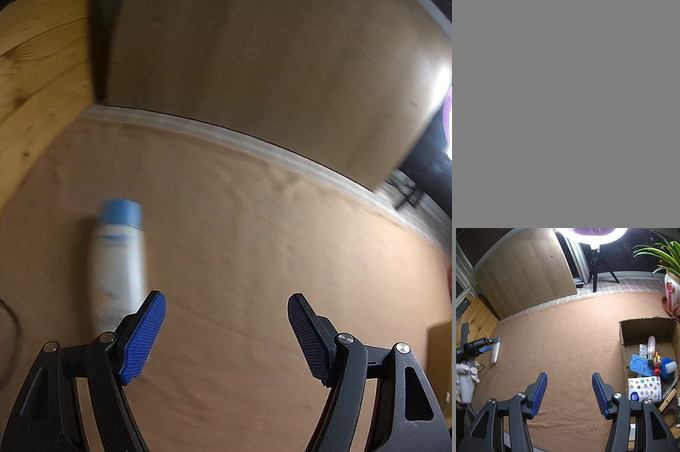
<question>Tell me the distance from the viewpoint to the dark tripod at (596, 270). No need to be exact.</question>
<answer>Maybe 37 centimeters.</answer>
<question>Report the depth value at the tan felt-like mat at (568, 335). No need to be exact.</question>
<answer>33 centimeters, roughly.</answer>
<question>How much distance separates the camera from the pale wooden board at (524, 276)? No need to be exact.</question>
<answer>Around 42 centimeters.</answer>
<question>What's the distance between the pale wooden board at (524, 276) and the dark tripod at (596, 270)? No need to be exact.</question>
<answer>It's about 34 centimeters.</answer>
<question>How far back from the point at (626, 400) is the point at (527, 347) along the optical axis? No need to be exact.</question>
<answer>Around 31 centimeters, I think.</answer>
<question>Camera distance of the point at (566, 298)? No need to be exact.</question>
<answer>Estimated at 47 centimeters.</answer>
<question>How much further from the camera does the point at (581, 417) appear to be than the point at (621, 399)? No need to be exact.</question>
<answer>by 12 centimeters</answer>
